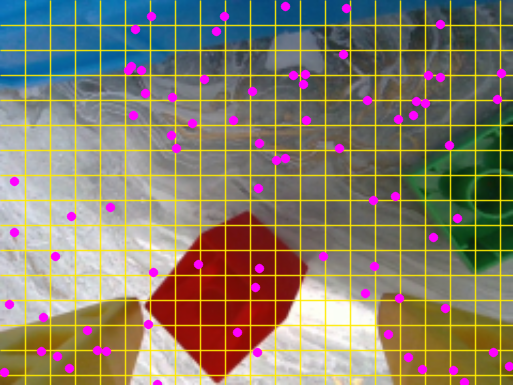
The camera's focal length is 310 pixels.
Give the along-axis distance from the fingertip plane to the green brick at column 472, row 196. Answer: approx. 1.1 centimetres
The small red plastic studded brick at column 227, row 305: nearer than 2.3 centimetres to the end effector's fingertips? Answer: yes
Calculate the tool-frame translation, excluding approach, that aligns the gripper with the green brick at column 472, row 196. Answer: right: 6.1 centimetres, then up: 3.3 centimetres
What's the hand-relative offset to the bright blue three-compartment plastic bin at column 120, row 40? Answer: left: 3.9 centimetres, then up: 7.3 centimetres, then forward: 2.6 centimetres
